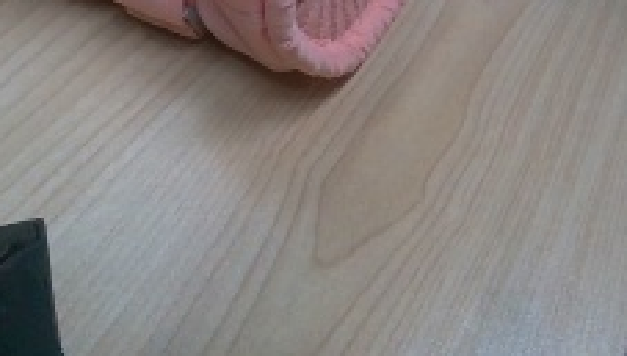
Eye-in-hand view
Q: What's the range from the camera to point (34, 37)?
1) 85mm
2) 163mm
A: 2
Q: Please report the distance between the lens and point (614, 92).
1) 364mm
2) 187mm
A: 2
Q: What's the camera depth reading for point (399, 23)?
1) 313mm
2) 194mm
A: 2
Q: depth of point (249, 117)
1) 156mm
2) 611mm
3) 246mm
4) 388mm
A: 1
